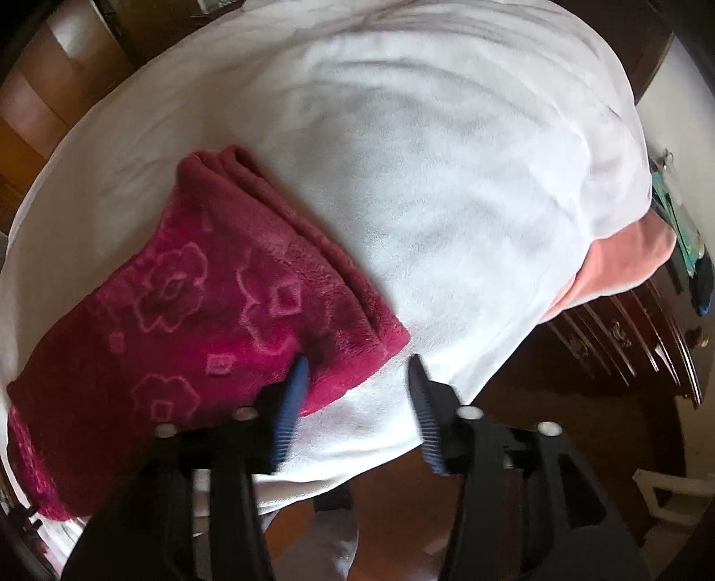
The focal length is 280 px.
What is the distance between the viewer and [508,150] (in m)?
0.139

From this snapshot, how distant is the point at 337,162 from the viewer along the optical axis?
141 mm

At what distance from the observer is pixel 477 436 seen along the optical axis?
0.066m

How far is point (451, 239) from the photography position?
14.1 centimetres

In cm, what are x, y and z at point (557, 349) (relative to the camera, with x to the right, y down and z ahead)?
(89.0, 25.1, 96.3)

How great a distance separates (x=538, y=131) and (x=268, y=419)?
0.227 meters

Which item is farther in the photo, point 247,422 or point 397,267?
point 397,267

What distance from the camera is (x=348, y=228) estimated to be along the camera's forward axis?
138mm

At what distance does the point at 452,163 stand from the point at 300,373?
13.3 cm

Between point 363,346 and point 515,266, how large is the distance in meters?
0.106

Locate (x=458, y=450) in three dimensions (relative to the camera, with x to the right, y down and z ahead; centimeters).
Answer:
(2.9, 4.5, 6.6)

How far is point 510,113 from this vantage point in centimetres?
13.7

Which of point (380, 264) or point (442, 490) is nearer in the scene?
point (380, 264)

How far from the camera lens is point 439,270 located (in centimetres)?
14.1

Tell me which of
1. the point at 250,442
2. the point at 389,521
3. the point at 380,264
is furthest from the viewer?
the point at 389,521

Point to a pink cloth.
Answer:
[626,264]

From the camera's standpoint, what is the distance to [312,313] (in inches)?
5.11

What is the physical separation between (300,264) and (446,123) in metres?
0.119
